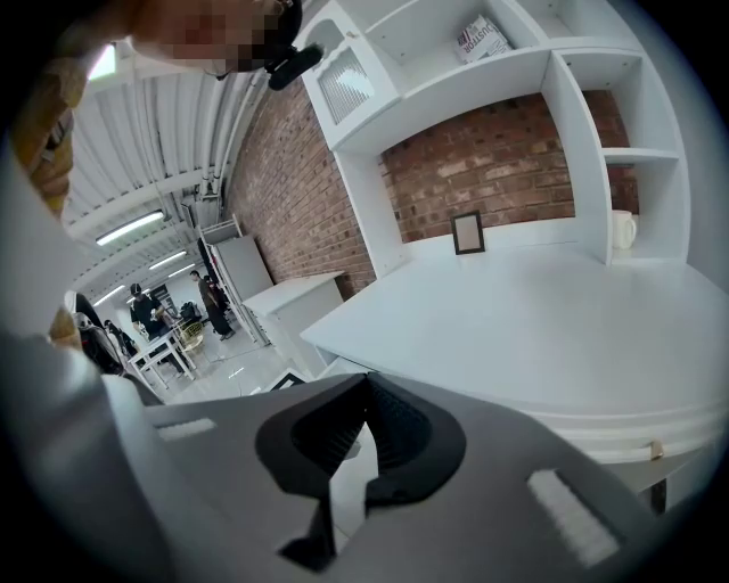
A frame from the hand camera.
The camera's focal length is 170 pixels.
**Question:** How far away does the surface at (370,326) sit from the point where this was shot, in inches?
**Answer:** 14.1 inches.

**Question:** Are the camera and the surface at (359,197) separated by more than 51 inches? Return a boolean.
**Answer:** false

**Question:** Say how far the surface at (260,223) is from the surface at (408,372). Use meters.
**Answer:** approx 2.237 meters

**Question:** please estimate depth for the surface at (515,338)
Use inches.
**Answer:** 7.3 inches, roughly.

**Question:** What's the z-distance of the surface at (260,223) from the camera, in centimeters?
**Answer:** Roughly 179.3 centimeters.

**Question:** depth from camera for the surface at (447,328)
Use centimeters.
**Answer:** Roughly 26.4 centimeters.

